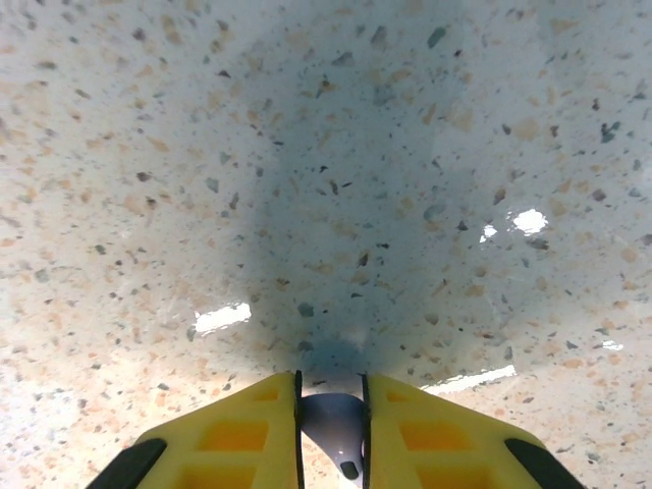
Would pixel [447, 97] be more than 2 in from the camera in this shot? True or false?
true
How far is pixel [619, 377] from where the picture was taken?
about 3.6 in
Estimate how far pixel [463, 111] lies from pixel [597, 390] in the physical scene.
about 2.9 in
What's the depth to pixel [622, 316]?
about 3.3 in
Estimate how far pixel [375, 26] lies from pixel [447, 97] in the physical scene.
about 0.7 in
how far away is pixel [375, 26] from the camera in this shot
about 2.5 in
